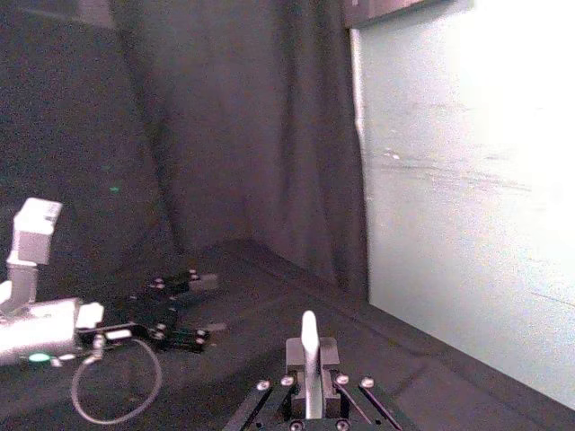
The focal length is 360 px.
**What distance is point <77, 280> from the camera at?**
Roughly 76.7 cm from the viewpoint.

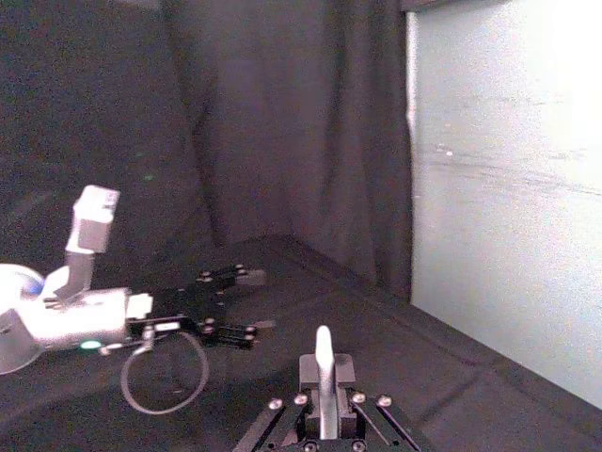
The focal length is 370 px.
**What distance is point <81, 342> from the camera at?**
Roughly 36.8 cm from the viewpoint.

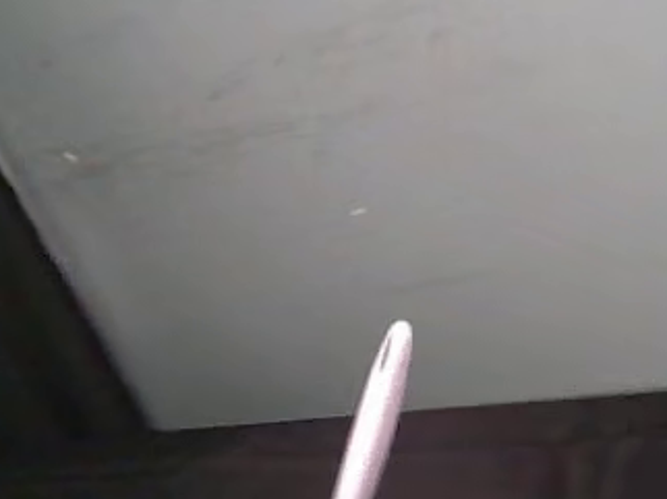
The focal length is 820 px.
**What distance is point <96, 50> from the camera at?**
Roughly 86.5 cm from the viewpoint.

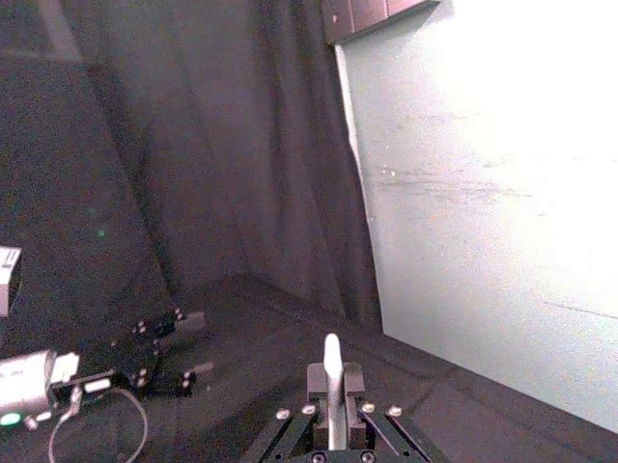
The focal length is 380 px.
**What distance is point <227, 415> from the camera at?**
Roughly 45.8 cm from the viewpoint.

